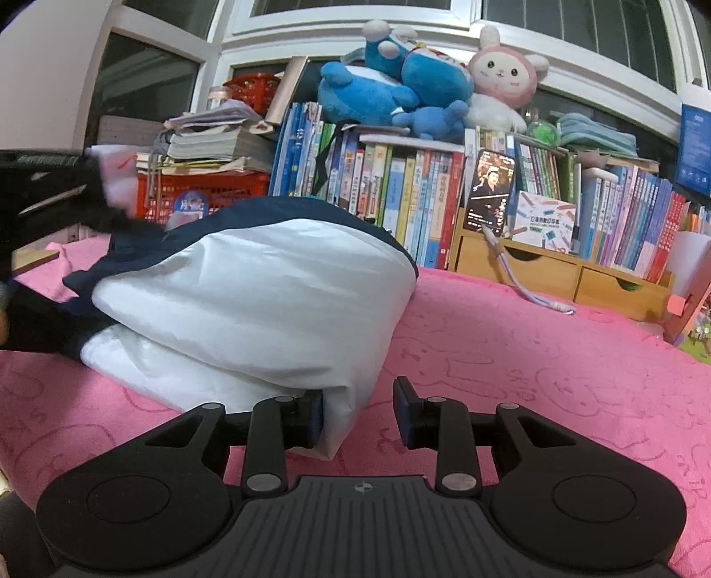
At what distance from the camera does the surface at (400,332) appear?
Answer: ~29.6 centimeters
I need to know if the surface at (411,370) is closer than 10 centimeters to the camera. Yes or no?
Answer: no
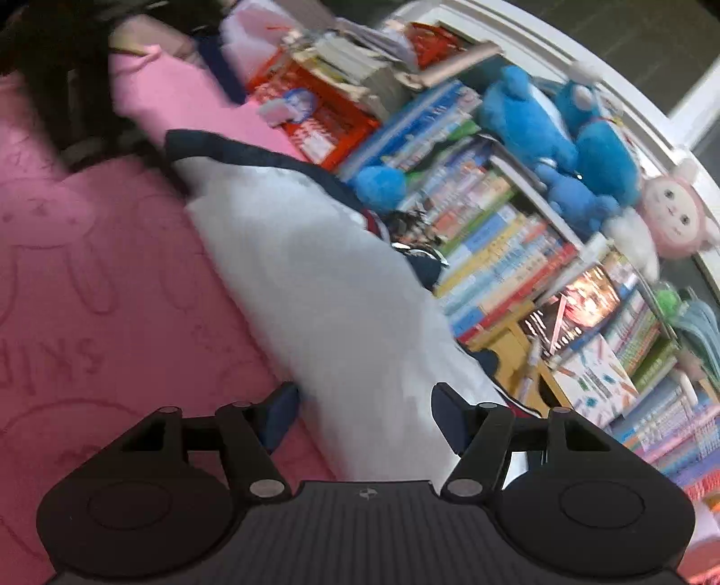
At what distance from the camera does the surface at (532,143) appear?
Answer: ~42.6 centimeters
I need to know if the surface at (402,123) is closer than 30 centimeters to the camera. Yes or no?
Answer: no
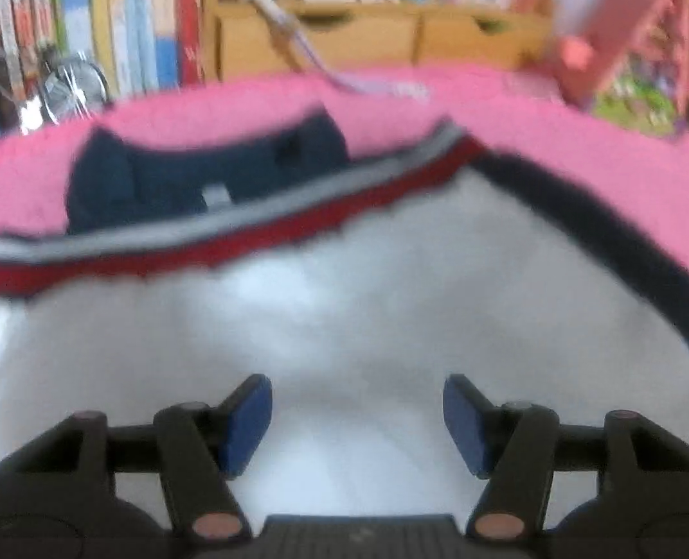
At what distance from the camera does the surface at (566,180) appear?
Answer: ~25.7 centimeters
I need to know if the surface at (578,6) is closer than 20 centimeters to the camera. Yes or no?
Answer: no
